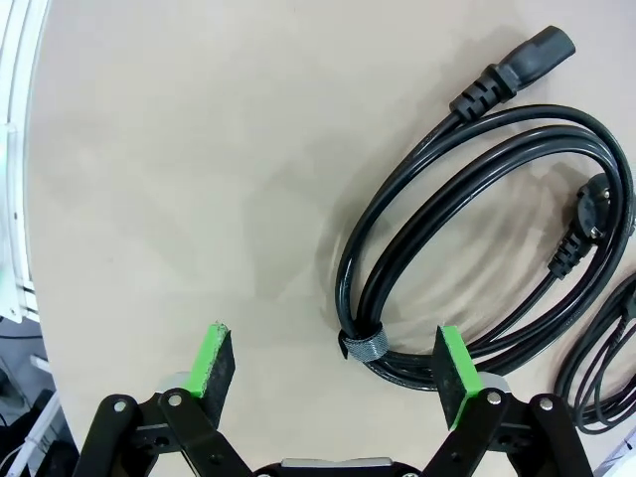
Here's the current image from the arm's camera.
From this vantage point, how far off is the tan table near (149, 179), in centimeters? It's roughly 14.0 cm from the lens.
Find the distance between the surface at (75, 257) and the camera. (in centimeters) Somewhere near 15.3 cm.
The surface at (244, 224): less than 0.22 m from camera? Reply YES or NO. YES.
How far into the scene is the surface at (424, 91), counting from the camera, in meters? The camera is 0.131 m from the surface at (424, 91).
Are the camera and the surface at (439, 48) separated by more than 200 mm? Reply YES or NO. NO.
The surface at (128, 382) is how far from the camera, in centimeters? 18.5 cm.
